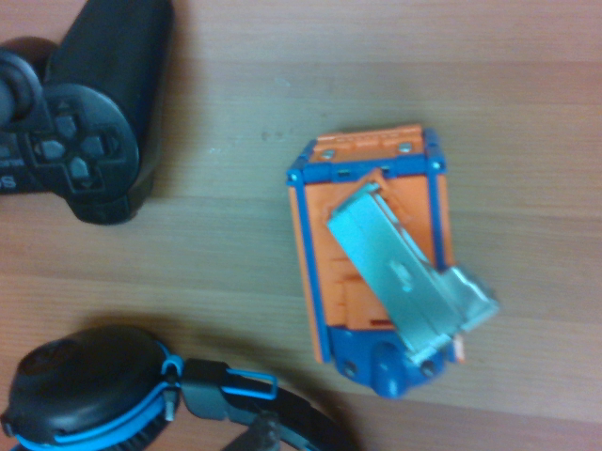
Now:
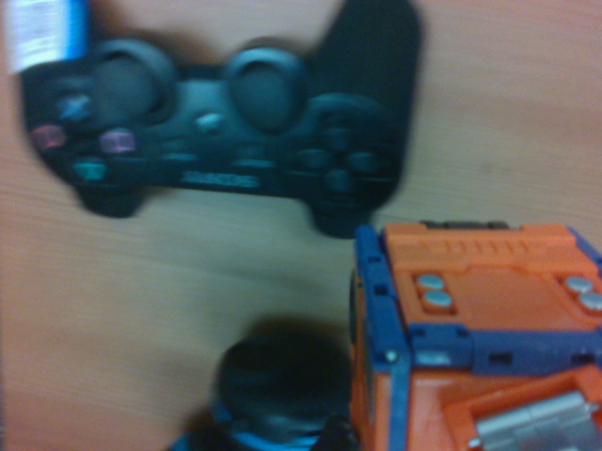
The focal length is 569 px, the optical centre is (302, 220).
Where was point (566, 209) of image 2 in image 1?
hidden
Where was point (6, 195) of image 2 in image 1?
out of view
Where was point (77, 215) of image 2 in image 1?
out of view
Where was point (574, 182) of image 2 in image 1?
[293, 140]
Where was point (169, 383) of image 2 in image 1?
out of view
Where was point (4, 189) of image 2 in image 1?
out of view
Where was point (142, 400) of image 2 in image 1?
out of view
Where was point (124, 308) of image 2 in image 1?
out of view
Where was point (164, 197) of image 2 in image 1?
out of view
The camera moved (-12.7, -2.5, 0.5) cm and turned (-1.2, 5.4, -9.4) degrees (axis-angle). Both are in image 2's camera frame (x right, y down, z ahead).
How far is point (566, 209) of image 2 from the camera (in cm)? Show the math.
In image 1: hidden, so can't triangulate
Depth by eye ~ 23.1 cm
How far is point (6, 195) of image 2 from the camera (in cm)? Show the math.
In image 1: out of view, so can't triangulate
Depth by eye ~ 24.6 cm
